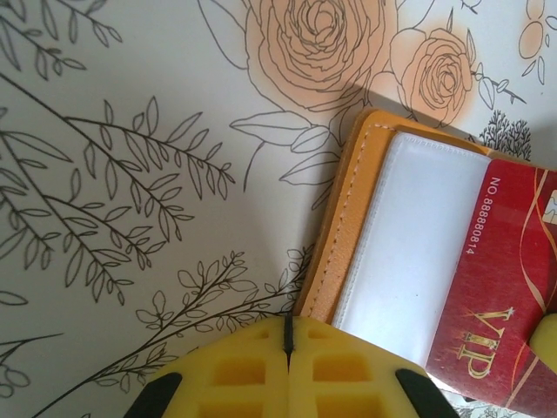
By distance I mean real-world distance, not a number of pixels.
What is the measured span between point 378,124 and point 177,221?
5.2cm

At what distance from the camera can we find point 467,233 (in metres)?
0.107

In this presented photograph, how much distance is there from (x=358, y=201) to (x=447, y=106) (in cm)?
4.4

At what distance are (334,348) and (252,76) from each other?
0.195 ft

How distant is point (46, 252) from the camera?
0.062m

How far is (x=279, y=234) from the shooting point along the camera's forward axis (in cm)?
8.5

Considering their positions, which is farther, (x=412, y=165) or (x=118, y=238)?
(x=412, y=165)

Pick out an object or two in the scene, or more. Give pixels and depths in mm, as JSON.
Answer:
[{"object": "red card", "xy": [496, 287], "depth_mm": 112}, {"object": "card holder", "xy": [348, 218], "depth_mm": 86}]

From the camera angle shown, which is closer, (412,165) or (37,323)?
(37,323)

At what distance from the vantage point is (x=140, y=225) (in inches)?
2.71

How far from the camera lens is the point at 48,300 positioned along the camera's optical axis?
6.5cm

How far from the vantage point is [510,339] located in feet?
0.381

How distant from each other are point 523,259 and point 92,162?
0.127 metres

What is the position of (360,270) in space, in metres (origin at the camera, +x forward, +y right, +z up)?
(0.093, 0.022, -0.017)

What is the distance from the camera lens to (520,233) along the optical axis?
10.8cm

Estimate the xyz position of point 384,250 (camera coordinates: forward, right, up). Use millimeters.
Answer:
(94, 28, -11)

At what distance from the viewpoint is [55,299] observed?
0.214ft
